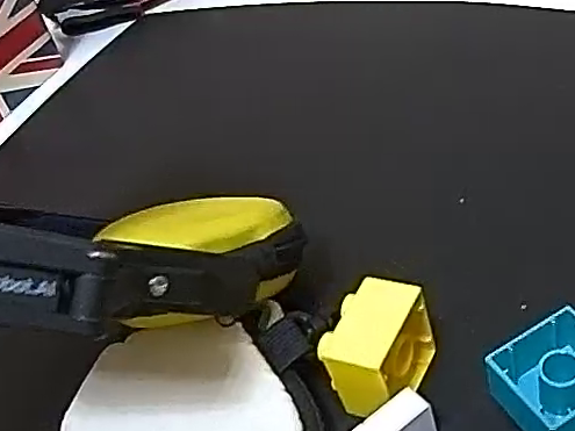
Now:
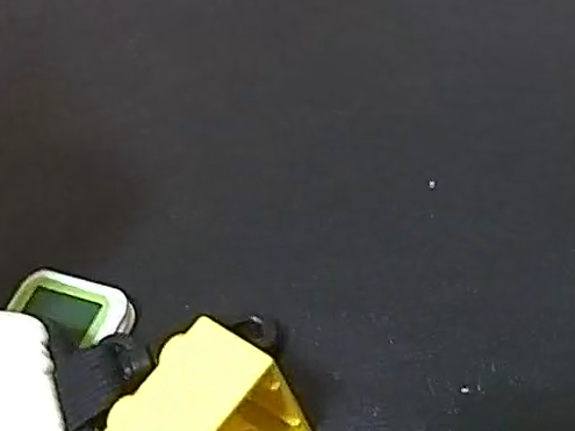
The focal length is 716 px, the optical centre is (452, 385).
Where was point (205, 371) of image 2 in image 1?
[379, 304]
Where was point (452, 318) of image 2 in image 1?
[502, 271]
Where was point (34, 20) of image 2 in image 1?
[88, 148]
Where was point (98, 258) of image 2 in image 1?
hidden
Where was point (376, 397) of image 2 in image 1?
[470, 323]
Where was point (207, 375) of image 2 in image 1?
[381, 306]
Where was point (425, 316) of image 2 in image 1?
[484, 274]
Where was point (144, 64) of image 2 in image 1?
[212, 164]
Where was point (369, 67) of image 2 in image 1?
[390, 139]
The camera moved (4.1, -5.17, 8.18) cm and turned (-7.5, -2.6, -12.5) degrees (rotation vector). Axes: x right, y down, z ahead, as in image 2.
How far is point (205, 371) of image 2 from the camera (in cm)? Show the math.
Same point in image 1: (379, 304)
Lens distortion: too large to triangulate
Estimated depth ≈ 12.3 cm
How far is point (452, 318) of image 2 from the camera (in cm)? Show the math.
Same point in image 1: (502, 271)
Lens distortion: small
With the camera's turn undone = (502, 271) rotated by (7.5, 2.6, 12.5) degrees = (571, 190)
Disparity in y = 190 − 318 = -128 px
Pixels from centre = 190 − 385 = -195 px
Depth = (focal length × move down − pixels from centre × move ahead) ÷ disparity = (716 × (-5.17) − (-195) × 8.18) ÷ (-128) = (-3701.72 − (-1595.1)) ÷ (-128) = -2106.62 ÷ (-128) = 16.5 cm
